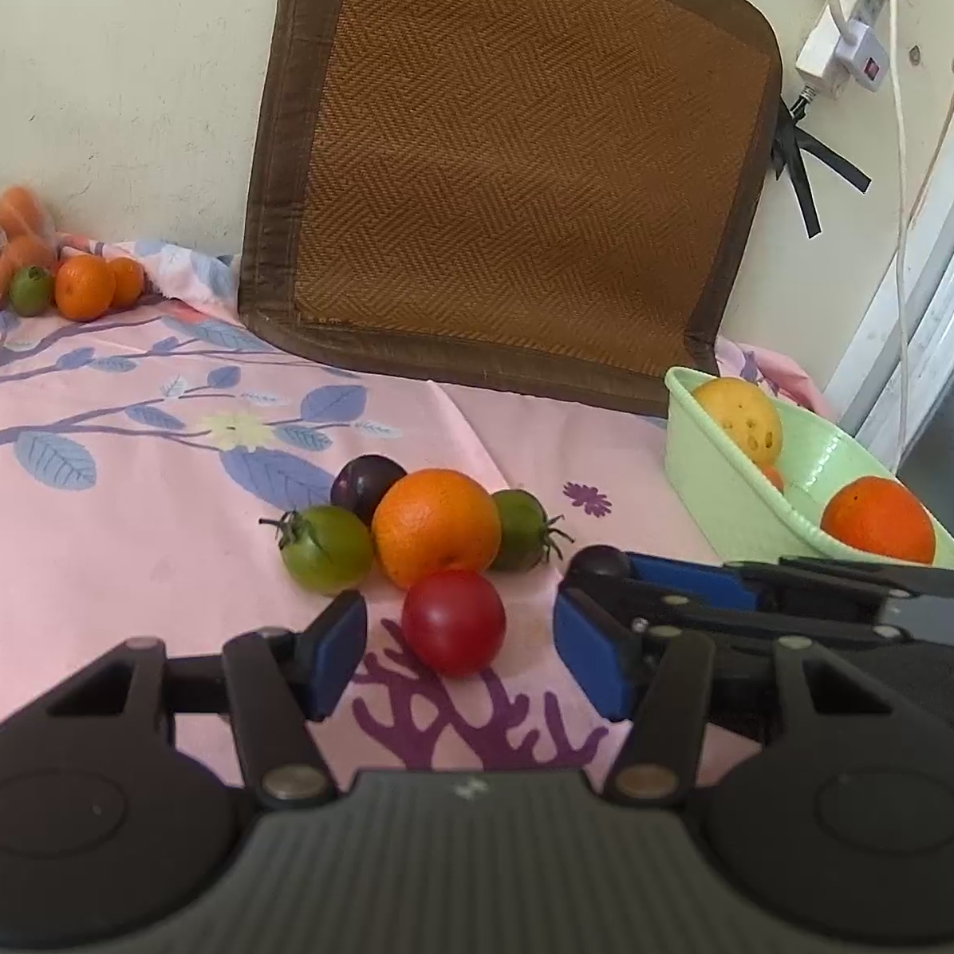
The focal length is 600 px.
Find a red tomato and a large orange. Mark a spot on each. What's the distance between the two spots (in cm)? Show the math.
Red tomato: at (453, 620), depth ≈ 15.3 cm
Large orange: at (435, 527), depth ≈ 17.0 cm
Gap across the image ≈ 2.3 cm
Depth gap = 17.0 − 15.3 = 1.7 cm
Straight-line distance = √(gap across the image² + depth gap²) = √(2.3² + 1.7²) = 2.9 cm
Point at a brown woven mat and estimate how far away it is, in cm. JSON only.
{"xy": [520, 155], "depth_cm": 35.6}
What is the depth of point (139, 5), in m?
0.236
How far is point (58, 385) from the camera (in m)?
0.214
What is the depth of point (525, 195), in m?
0.371
